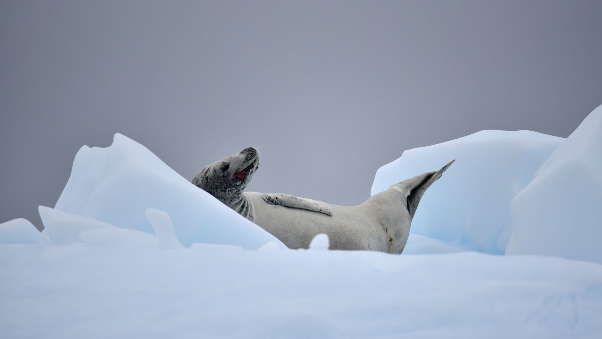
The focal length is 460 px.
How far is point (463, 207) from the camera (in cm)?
430.9
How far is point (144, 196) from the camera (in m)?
2.168
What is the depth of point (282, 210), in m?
3.332
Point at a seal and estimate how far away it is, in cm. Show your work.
Pixel: (316, 214)
Endpoints: (193, 183), (410, 223)
Span in the image = sqrt((410 - 193)^2 + (223 - 183)^2) = 221 px
Real span ≈ 160.0 cm
Depth = focal length * real span / span in the image = 460 * 160.0 / 221 = 333.0 cm
